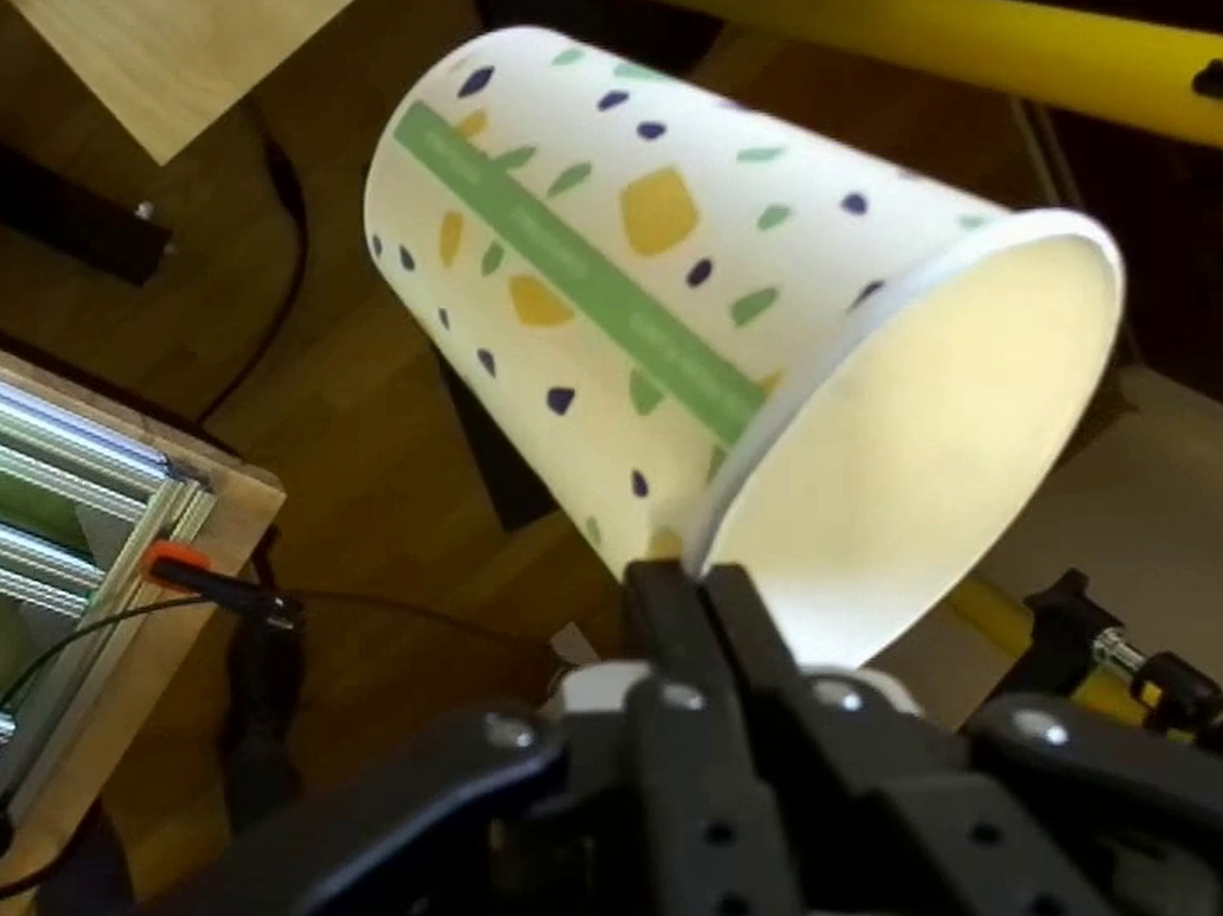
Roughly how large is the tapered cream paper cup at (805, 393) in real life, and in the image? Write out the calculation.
True span ≈ 12.7 cm
Opposite edges: (368, 242), (1043, 475)
Span in the image = √((1043 − 368)² + (475 − 242)²) = 714 px
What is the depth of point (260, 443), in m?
1.641
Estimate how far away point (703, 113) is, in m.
0.191
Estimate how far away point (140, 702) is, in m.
0.831
